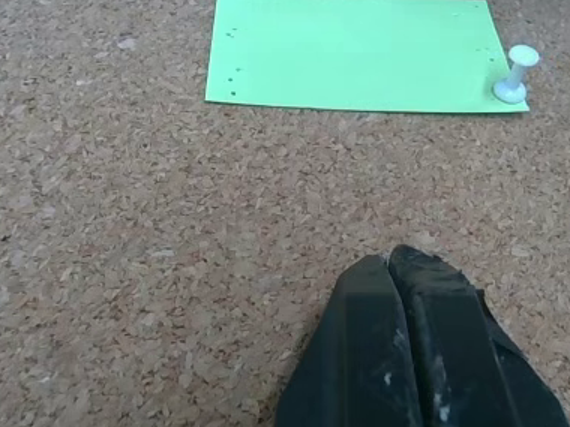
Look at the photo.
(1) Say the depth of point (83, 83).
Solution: 0.136 meters
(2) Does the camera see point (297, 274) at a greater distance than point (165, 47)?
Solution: no
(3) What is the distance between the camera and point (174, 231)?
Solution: 0.111 meters
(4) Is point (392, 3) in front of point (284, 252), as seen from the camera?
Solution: no
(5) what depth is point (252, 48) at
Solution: 0.148 meters
